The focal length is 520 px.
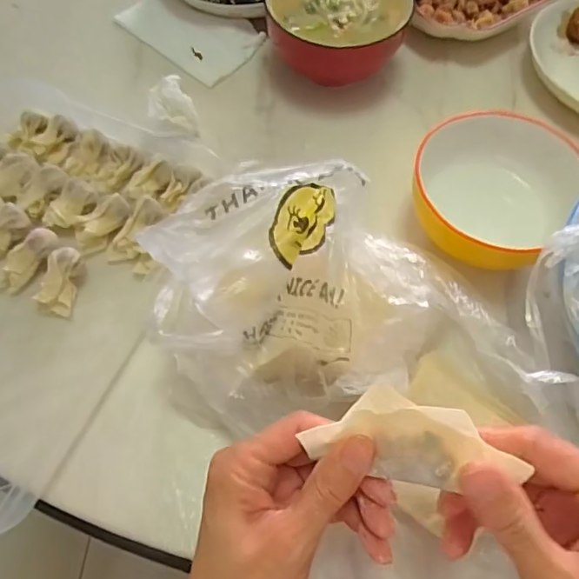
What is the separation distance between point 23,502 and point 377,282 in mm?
241

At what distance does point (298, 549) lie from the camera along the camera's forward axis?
22.0cm

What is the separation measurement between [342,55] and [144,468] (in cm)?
35.5

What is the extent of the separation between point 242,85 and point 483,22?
0.757 ft

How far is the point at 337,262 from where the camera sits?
28.6 centimetres

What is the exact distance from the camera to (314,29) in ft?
1.407

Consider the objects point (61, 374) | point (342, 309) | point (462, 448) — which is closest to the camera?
point (462, 448)

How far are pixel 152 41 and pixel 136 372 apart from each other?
33.2 cm

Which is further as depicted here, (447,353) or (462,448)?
(447,353)

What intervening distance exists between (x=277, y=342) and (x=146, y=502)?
13.3 cm

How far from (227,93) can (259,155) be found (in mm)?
78

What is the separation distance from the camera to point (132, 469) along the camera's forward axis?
0.333 metres

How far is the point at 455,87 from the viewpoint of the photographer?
489 mm

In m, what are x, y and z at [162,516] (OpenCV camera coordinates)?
(-0.079, 0.141, 0.321)

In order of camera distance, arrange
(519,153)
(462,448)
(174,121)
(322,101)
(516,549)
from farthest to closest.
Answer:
(322,101) → (174,121) → (519,153) → (462,448) → (516,549)

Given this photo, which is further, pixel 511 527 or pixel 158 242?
pixel 158 242

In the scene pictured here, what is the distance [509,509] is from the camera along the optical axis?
20.3 cm

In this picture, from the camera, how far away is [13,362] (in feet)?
1.163

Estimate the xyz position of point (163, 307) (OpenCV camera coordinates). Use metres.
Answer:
(-0.072, 0.010, 0.297)

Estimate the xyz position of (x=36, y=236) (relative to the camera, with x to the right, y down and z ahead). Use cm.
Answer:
(-18.1, -3.8, 37.0)

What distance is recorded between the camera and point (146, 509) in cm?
32.4

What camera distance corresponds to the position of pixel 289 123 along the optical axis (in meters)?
0.467

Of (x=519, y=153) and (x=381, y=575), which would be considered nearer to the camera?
(x=381, y=575)
